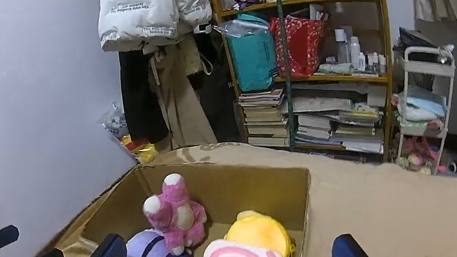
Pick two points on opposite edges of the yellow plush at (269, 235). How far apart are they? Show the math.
Physical size ≈ 7.6 cm
Endpoints: (233, 222), (292, 244)
Size in pixels = √((292 − 233)² + (244 − 222)²) = 63 px
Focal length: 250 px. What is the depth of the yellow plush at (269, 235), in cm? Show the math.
Distance = focal length × physical size ÷ size in pixels = 250 × 7.6 ÷ 63 = 30.2 cm
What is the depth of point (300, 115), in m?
1.06
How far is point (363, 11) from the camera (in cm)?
86.0
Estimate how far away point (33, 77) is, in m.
0.82
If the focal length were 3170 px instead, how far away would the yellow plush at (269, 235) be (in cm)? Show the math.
Distance = focal length × physical size ÷ size in pixels = 3170 × 7.6 ÷ 63 = 382.4 cm
